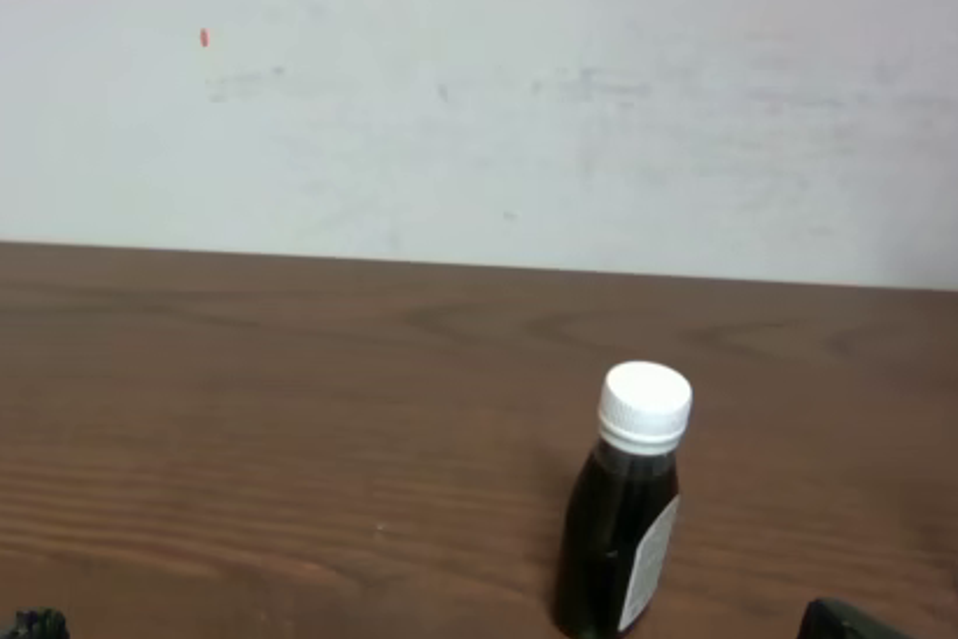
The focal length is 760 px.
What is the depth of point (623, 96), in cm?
52.3
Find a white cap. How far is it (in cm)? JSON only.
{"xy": [646, 392], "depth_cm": 25.6}
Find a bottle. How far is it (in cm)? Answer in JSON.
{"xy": [625, 497], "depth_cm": 26.8}
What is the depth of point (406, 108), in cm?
54.3
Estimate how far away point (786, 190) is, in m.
0.55
